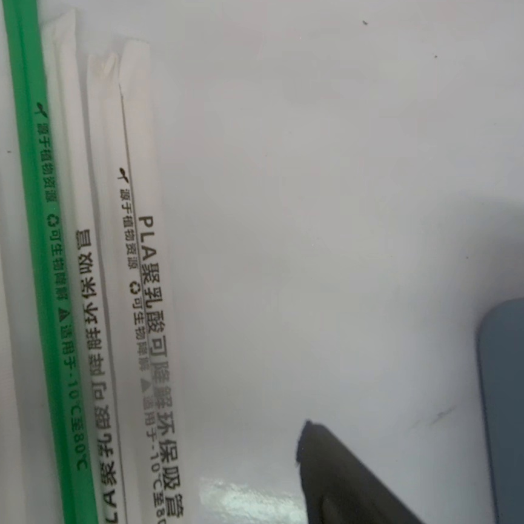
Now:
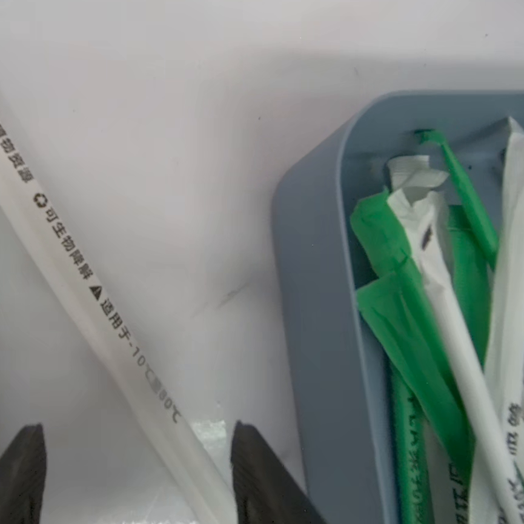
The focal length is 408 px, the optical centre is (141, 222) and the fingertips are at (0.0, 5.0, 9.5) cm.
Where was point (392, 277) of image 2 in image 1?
out of view
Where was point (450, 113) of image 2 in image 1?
out of view
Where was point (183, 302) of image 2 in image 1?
[397, 417]
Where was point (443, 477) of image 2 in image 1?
out of view
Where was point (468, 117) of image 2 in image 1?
out of view
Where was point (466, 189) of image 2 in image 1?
out of view
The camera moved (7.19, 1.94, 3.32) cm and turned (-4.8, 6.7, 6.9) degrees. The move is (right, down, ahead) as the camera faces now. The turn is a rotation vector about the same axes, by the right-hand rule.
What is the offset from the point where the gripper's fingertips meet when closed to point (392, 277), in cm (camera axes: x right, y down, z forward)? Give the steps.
Same point in image 1: out of view, so can't triangulate
Depth ≈ 12.8 cm
Right of the camera = (x - centre x) * depth / focal length = (392 - 141) * 12.8 / 408 = 7.9 cm
Down from the camera = (y - centre y) * depth / focal length = (277 - 222) * 12.8 / 408 = 1.7 cm
Offset = (right, down, depth) - fingertips = (7.9, 1.7, 12.8) - (0.0, 5.0, 9.5) = (7.9, -3.3, 3.3) cm
Between the fingers? no
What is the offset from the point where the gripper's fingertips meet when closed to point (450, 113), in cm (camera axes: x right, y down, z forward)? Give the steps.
Same point in image 1: out of view, so can't triangulate
Depth ≈ 12.7 cm
Right of the camera ≈ 9.7 cm
Down from the camera ≈ -3.2 cm
Offset = (right, down, depth) - fingertips = (9.7, -3.2, 12.7) - (0.0, 5.0, 9.5) = (9.7, -8.2, 3.2) cm
Between the fingers? no
